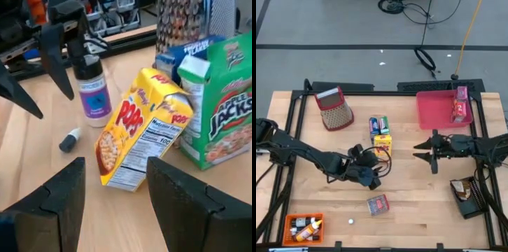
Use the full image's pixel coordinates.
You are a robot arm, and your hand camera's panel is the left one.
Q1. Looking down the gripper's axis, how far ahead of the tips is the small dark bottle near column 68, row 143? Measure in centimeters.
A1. 22.0

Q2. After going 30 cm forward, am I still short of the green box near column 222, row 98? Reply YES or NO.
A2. NO

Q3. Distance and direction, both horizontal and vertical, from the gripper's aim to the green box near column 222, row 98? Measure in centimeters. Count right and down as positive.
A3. [11.4, -0.5]

